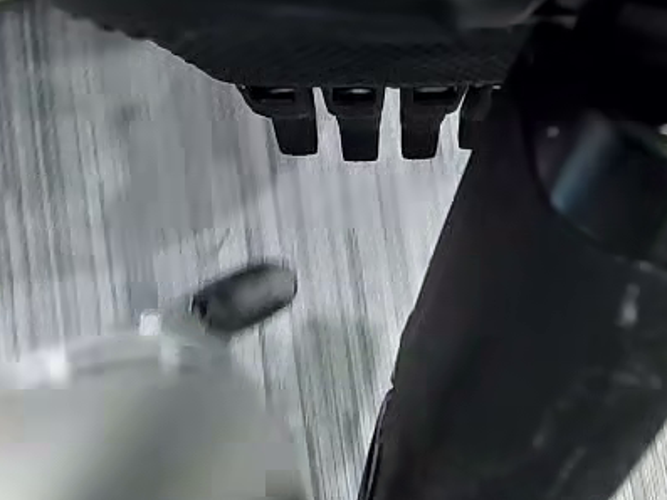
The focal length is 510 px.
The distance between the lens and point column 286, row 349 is 25 inches.
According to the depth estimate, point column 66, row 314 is 24 inches from the camera.
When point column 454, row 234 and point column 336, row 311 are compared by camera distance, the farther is point column 336, row 311.
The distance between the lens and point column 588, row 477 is 2 inches.
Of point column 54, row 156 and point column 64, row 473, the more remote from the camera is point column 54, row 156.
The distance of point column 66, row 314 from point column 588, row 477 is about 25 inches.
